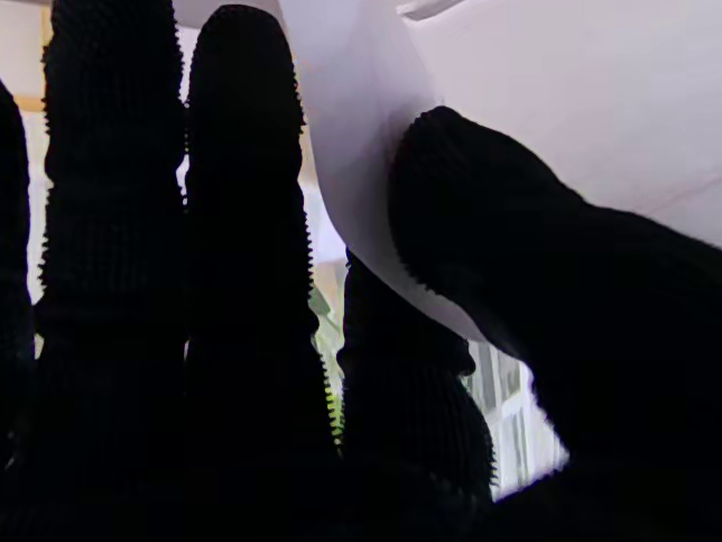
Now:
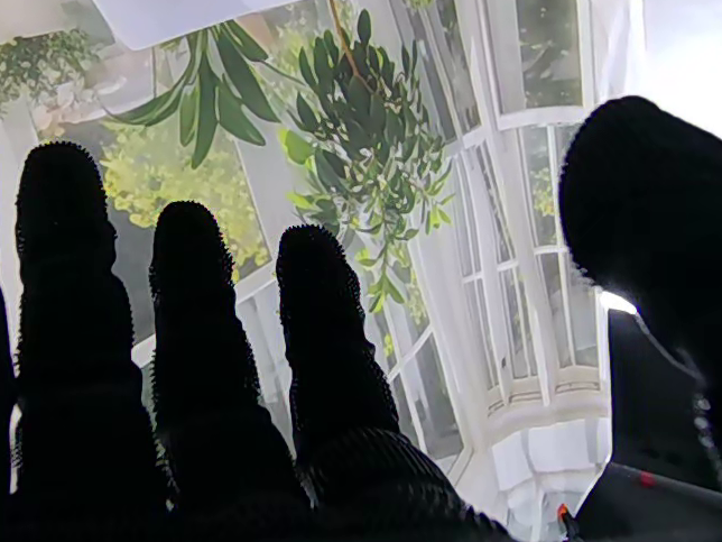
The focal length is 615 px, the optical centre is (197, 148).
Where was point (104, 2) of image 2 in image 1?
hidden
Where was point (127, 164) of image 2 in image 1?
hidden
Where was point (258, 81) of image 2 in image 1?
[315, 343]
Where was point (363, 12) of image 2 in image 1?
hidden
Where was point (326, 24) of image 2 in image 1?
hidden
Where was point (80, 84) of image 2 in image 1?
hidden
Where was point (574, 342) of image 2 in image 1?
out of view
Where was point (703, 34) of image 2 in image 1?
out of view
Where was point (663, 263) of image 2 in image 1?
on the gripper
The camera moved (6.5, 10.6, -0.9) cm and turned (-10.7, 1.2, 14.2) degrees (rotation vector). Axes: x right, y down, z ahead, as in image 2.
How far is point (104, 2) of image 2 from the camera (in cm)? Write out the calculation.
In image 1: hidden, so can't triangulate
Estimated depth ≈ 48.9 cm
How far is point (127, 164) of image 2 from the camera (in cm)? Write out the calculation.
In image 1: hidden, so can't triangulate
Estimated depth ≈ 48.2 cm
